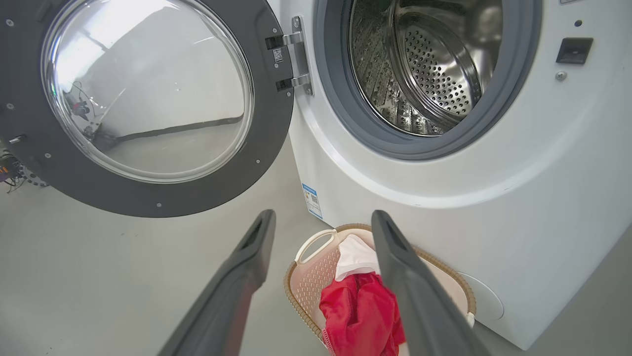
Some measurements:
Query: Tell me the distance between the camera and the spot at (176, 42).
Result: About 415 millimetres
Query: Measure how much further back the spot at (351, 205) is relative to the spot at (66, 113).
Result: About 259 millimetres
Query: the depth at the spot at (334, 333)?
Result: About 354 millimetres
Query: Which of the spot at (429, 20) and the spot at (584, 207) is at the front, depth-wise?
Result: The spot at (584, 207)
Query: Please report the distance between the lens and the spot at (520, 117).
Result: About 292 millimetres
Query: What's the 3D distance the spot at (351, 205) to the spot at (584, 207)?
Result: About 432 millimetres
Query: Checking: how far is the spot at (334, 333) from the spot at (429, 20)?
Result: About 833 millimetres
